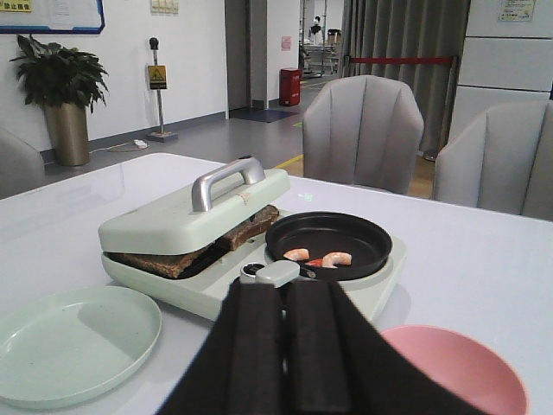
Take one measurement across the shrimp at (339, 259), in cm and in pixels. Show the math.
Real span ≈ 3.6 cm
Edges: (322, 259), (351, 259)
Span in the image = 351 - 322 = 29 px
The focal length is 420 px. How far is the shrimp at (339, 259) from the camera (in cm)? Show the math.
Distance from the camera = focal length · real span / span in the image = 420 · 3.6 / 29 = 52.1 cm
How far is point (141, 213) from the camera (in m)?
0.56
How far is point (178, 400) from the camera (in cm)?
6.8
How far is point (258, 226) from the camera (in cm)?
60.4
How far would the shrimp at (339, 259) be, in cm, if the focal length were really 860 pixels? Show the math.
Distance from the camera = focal length · real span / span in the image = 860 · 3.6 / 29 = 106.8 cm
